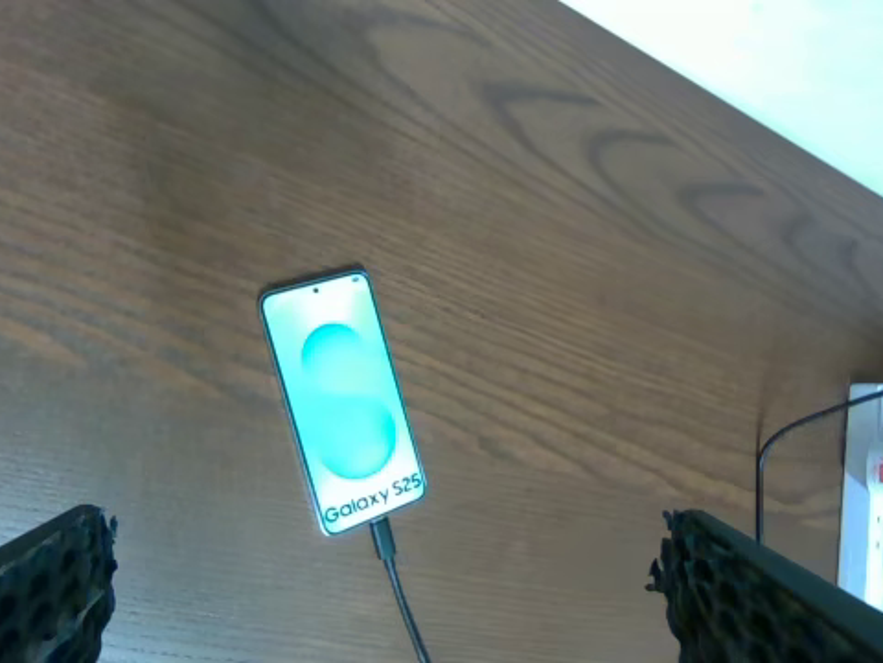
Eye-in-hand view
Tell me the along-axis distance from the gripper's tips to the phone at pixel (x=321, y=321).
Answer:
0.249 metres.
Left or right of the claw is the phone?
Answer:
Left.
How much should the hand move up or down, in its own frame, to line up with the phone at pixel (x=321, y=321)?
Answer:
0.077 metres down.
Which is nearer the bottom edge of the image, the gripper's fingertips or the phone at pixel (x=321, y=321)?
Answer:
The gripper's fingertips.
